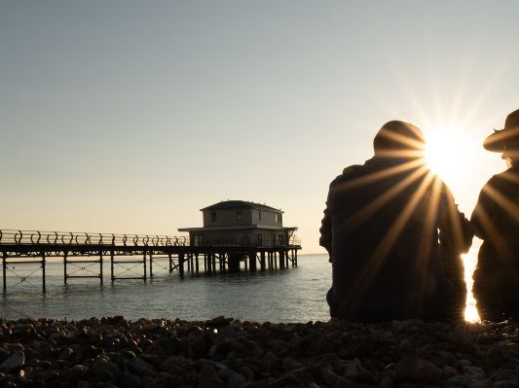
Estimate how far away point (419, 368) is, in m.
3.10
